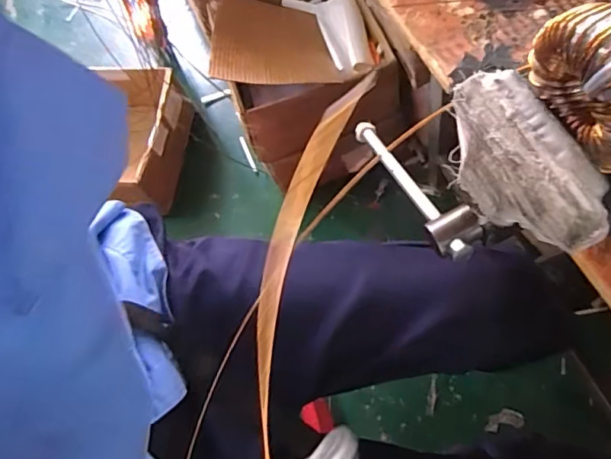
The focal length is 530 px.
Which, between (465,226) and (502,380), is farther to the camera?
(502,380)

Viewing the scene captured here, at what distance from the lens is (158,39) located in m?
1.397

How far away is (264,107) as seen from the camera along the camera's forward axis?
954 mm

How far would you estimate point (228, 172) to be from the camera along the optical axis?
51.49 inches

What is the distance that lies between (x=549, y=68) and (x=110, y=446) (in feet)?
1.068

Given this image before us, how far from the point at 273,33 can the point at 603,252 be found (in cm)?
85.4

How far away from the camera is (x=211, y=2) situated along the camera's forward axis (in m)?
1.077

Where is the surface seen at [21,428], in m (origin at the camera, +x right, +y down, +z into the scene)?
(-0.144, 0.101, 0.313)

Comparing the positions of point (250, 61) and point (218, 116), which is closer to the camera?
point (250, 61)

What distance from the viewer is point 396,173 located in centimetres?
35.6

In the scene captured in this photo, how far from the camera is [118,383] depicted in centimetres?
32.2

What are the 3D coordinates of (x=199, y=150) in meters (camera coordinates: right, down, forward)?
(-0.260, -0.205, 1.367)

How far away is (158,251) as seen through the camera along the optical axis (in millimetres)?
527

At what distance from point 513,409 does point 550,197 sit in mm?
883

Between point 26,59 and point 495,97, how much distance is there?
21.0 centimetres

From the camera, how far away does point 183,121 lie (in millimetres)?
1382

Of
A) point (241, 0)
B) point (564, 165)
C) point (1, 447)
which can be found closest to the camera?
point (564, 165)

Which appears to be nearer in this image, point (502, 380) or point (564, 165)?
point (564, 165)

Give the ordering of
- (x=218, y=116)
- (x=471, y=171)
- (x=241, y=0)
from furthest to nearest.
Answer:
1. (x=218, y=116)
2. (x=241, y=0)
3. (x=471, y=171)

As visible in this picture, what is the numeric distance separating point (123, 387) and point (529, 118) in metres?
0.267

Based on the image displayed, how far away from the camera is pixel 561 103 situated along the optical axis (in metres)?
0.248

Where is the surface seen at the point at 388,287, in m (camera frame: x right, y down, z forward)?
(0.078, 0.052, 0.485)
